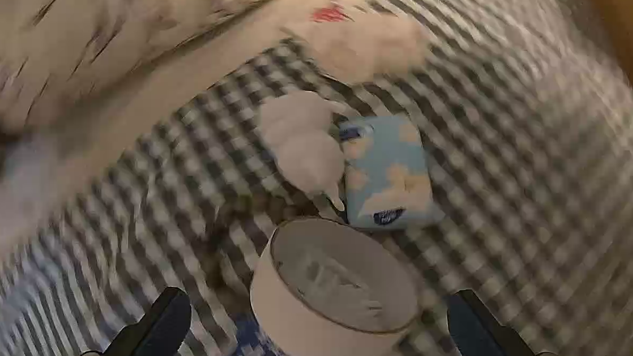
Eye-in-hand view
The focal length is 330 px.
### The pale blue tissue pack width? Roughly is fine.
The estimated width of the pale blue tissue pack is 0.05 m.

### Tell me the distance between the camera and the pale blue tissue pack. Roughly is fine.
The distance from the camera to the pale blue tissue pack is 0.17 m.

